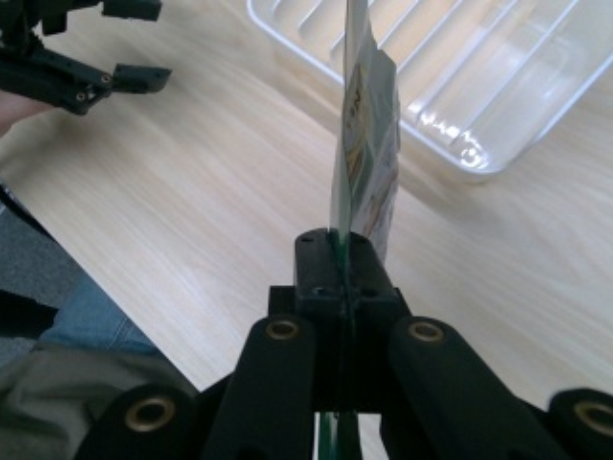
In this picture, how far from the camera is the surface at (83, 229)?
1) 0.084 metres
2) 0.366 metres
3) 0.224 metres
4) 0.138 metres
2) 0.366 metres

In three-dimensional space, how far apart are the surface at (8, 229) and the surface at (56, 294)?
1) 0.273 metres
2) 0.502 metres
1) 0.273 metres

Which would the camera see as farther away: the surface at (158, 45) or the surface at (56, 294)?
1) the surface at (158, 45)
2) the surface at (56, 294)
2) the surface at (56, 294)

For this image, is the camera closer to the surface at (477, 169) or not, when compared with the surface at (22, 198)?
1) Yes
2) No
1) Yes

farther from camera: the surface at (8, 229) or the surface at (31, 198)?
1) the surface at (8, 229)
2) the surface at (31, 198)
1) the surface at (8, 229)

